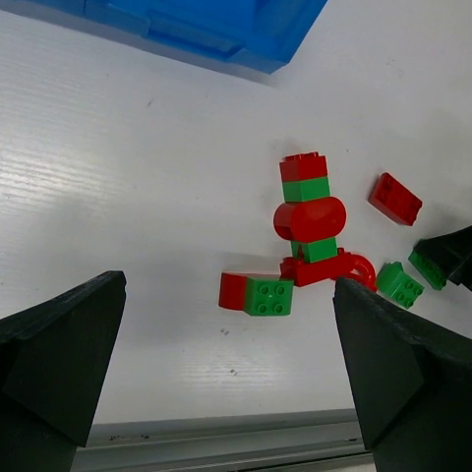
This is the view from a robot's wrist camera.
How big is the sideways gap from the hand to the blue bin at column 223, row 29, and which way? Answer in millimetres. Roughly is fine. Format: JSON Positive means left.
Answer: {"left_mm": 10}
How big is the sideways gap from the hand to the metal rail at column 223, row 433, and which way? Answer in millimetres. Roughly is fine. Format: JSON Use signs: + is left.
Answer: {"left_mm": 13}
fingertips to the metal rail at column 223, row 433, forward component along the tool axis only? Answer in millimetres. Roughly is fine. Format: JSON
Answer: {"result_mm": 12}
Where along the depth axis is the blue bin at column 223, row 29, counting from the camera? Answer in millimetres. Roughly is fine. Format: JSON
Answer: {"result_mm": 282}
